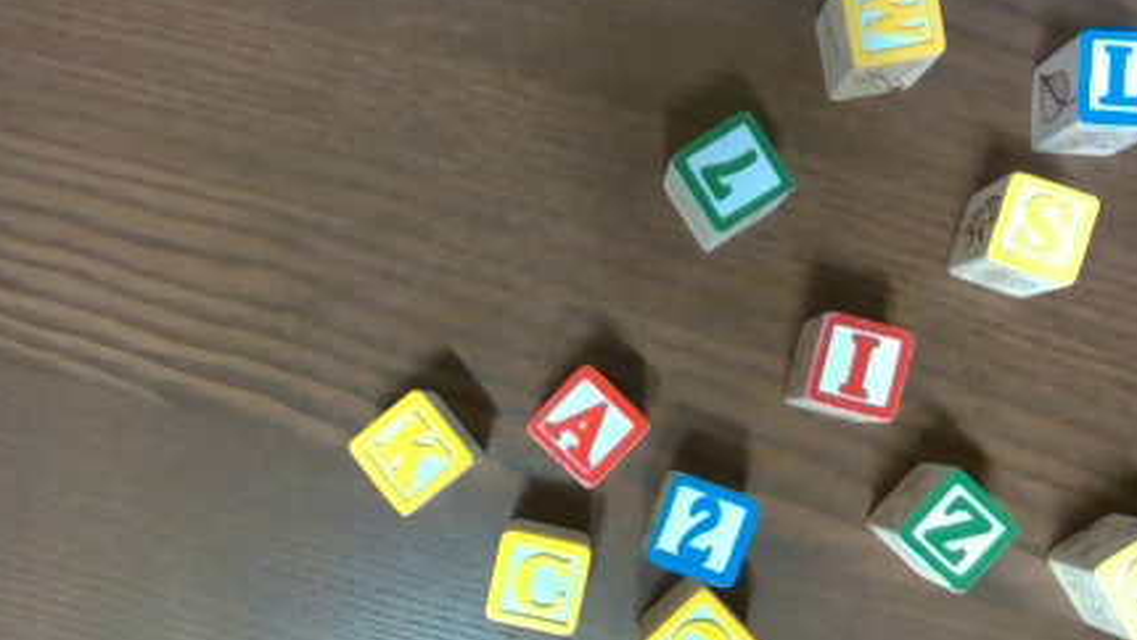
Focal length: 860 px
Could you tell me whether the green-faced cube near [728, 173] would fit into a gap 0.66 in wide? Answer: no
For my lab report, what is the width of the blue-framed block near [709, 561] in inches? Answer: 1.3 in
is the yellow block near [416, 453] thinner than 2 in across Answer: yes
